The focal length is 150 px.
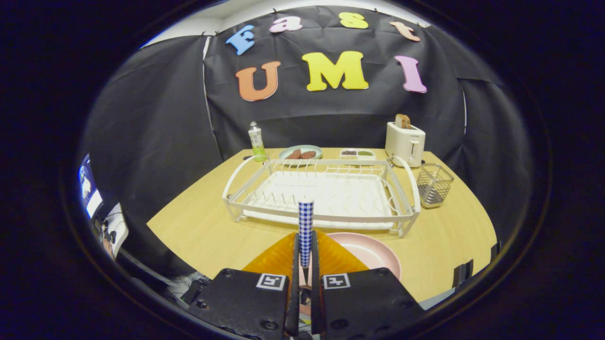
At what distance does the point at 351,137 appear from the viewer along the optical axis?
80.0 cm

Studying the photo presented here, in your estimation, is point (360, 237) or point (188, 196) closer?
point (360, 237)

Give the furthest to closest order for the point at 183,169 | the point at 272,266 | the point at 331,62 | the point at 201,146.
the point at 201,146 → the point at 183,169 → the point at 331,62 → the point at 272,266

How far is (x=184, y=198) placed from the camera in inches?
17.48

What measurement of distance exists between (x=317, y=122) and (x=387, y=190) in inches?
23.10

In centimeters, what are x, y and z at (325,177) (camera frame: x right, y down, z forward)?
(6.0, 1.1, 49.4)

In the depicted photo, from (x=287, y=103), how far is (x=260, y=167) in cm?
46.3

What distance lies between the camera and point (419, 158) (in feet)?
1.518

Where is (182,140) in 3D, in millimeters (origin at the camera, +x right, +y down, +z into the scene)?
(-766, -235, 676)

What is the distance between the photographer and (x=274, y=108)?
0.808 metres

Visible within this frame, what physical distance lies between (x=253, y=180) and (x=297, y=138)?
551 millimetres

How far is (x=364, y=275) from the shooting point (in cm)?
6.1

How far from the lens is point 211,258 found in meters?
0.226

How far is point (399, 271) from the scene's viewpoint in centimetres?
15.8

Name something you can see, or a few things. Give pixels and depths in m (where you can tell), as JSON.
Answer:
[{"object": "orange mat", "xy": [276, 261], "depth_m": 0.090}, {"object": "small divided tray", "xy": [358, 153], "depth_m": 0.664}, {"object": "screen", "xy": [89, 191]}, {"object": "pink plate", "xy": [373, 251], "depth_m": 0.229}, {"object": "white dish rack", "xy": [340, 194], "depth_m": 0.399}, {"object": "wire basket", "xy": [434, 185]}]

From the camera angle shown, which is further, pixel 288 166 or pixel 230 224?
pixel 288 166

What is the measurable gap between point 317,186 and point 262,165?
0.331m

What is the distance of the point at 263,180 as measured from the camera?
506 mm
